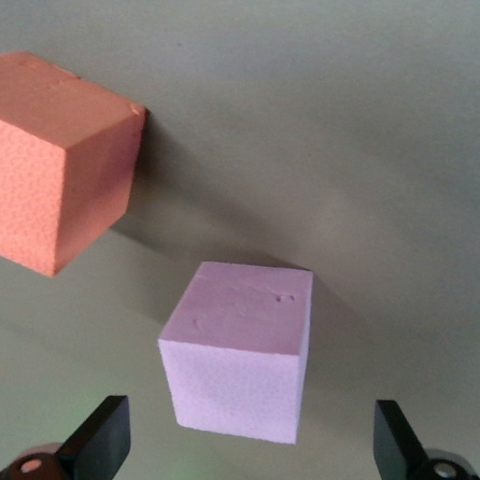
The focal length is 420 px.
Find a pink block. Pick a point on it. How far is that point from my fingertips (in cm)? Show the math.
Where the fingertips would meet: at (252, 420), depth ≈ 16.4 cm
Pink block: at (243, 350), depth ≈ 17.1 cm
Forward = object depth - fingertip depth = 17.1 - 16.4 = 0.7 cm
Right of the fingertips ≈ -0.4 cm
Down from the fingertips ≈ -2.6 cm
Distance = √(forward² + right² + down²) = √(0.7² + (-0.4)² + (-2.6)²) = 2.7 cm
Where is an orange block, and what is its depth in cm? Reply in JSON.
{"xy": [33, 156], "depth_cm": 13.9}
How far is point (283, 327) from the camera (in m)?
0.183
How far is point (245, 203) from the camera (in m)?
0.204
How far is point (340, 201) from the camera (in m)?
0.195
